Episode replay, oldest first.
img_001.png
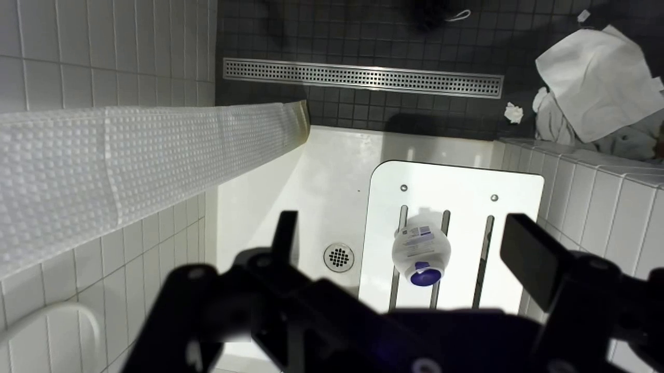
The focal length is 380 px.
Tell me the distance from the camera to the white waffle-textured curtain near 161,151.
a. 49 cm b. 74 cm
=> a
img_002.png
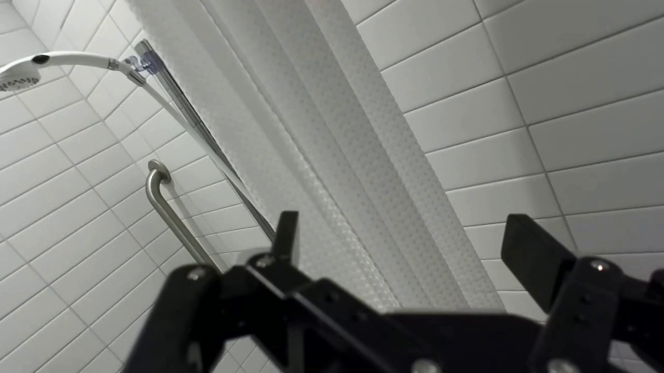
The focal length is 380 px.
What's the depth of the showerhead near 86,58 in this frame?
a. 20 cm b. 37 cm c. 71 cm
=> c
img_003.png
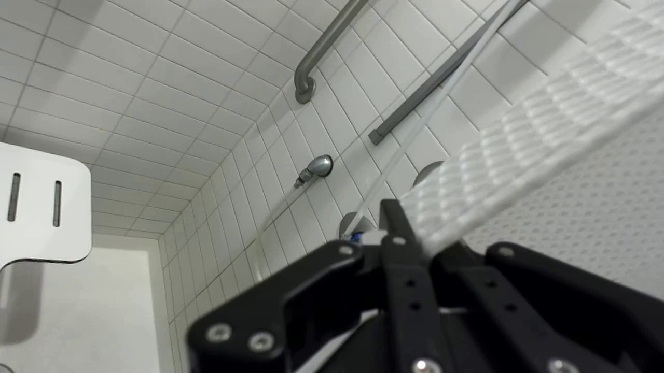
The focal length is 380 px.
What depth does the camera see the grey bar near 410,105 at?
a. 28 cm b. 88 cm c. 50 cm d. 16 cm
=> b
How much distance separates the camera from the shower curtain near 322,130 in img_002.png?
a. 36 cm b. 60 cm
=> a
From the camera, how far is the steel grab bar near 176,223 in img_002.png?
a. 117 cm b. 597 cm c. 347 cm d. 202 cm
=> a
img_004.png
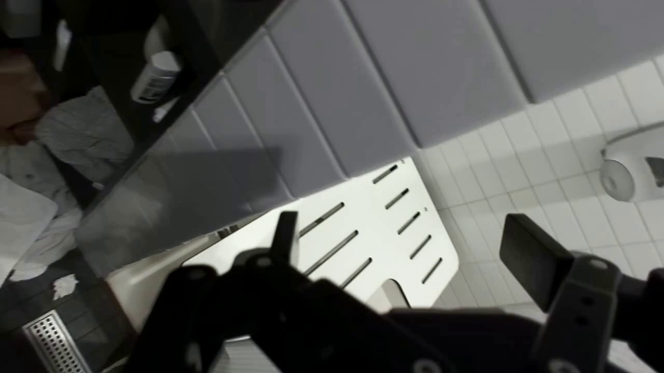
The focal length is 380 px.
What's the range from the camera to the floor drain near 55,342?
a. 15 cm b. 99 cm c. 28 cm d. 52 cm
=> b
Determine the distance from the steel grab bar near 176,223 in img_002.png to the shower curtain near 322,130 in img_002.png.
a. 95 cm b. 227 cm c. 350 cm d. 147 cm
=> a
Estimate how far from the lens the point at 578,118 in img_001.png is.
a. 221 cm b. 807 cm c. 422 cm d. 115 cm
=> d
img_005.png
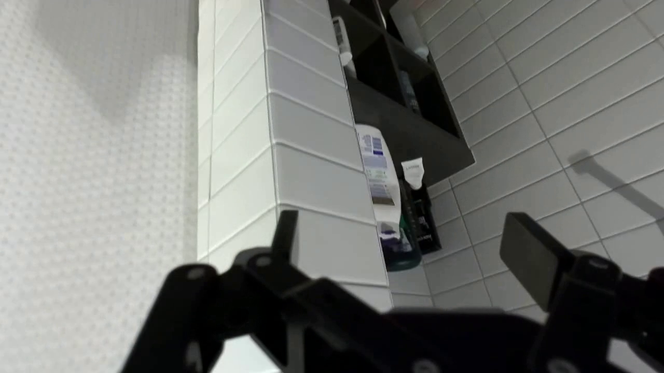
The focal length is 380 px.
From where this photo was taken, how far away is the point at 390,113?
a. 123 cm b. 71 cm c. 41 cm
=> b
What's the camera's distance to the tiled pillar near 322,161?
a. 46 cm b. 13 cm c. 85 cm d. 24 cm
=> a
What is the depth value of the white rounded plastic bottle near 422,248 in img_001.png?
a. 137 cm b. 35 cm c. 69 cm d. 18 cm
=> c
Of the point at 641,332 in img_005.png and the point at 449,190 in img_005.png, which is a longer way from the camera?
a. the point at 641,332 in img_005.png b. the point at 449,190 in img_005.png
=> b
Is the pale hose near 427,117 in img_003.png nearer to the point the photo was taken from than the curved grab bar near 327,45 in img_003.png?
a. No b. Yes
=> b
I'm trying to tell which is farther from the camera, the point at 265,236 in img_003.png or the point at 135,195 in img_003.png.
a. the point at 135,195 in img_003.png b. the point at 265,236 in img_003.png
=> a
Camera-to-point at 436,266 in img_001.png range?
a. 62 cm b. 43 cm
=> a
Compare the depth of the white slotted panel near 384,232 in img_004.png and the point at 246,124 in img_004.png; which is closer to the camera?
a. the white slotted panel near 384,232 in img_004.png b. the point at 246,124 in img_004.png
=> b
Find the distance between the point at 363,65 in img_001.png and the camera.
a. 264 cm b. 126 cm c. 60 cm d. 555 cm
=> b
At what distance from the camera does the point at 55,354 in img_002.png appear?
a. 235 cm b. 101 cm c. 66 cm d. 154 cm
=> b
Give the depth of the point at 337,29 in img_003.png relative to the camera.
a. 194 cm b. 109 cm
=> b
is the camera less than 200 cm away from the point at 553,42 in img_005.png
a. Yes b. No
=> a
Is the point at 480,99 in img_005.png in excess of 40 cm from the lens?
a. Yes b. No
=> a
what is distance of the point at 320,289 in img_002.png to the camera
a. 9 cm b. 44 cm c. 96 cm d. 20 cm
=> a
